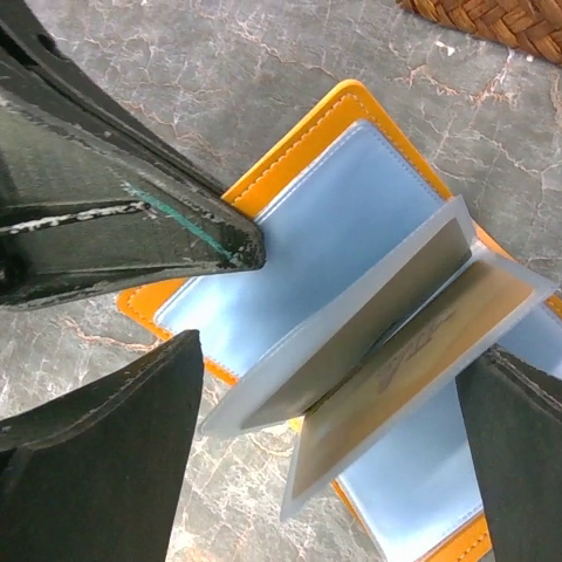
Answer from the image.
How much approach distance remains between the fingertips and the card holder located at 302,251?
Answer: About 0.023 meters.
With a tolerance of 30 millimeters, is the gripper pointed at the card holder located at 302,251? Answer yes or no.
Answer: yes
